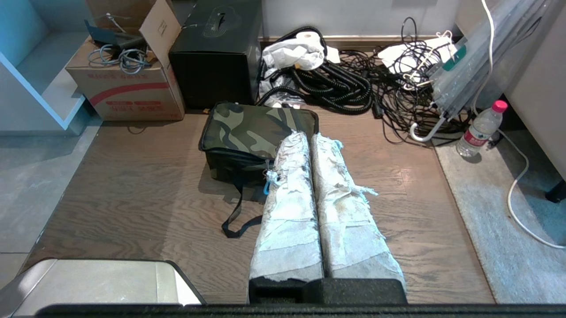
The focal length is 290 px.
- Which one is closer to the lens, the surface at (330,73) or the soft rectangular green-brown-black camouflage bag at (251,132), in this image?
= soft rectangular green-brown-black camouflage bag at (251,132)
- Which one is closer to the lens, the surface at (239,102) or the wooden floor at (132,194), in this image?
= wooden floor at (132,194)
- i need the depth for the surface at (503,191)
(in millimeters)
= 857
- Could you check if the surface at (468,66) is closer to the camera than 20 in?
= No
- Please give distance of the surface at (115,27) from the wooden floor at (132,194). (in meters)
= 0.608
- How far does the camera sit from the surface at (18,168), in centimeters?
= 94.2
